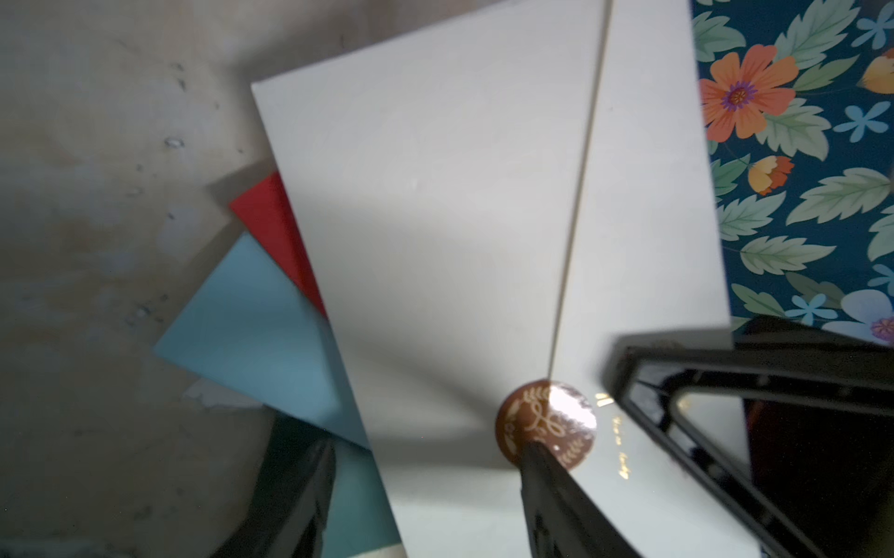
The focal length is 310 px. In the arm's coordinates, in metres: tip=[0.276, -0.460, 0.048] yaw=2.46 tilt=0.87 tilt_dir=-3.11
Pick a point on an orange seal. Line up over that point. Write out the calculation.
Orange seal: at (545, 413)
Where the gripper would land: (427, 453)
Gap right in the picture: about 0.025 m
Gap up in the picture: about 0.012 m
Picture right, in the arm's axes = (cos(yaw), sin(yaw)) = (cos(2.46), sin(2.46)) = (-0.777, 0.630)
Picture up, in the arm's axes = (-sin(yaw), cos(yaw)) = (-0.630, -0.777)
Move = gap right * picture right + gap up * picture up = 0.025 * (-0.777, 0.630) + 0.012 * (-0.630, -0.777) = (-0.027, 0.006) m
Target = tip + move = (0.276, -0.460) + (-0.027, 0.006) = (0.249, -0.454) m
Length of the move = sqrt((-0.027)^2 + 0.006^2) = 0.028 m
Lined up before moving (within 0.02 m)? 0.028 >= 0.02, so no
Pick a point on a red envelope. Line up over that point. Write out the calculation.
Red envelope: at (262, 208)
Where the gripper would land: (427, 453)
Gap right in the picture: about -0.045 m
Gap up in the picture: about 0.068 m
Picture right, in the arm's axes = (cos(yaw), sin(yaw)) = (cos(2.46), sin(2.46)) = (-0.777, 0.630)
Picture up, in the arm's axes = (-sin(yaw), cos(yaw)) = (-0.630, -0.777)
Move = gap right * picture right + gap up * picture up = -0.045 * (-0.777, 0.630) + 0.068 * (-0.630, -0.777) = (-0.008, -0.081) m
Target = tip + move = (0.276, -0.460) + (-0.008, -0.081) = (0.268, -0.541) m
Length of the move = sqrt((-0.008)^2 + (-0.081)^2) = 0.081 m
Lined up before moving (within 0.02 m)? 0.081 >= 0.02, so no
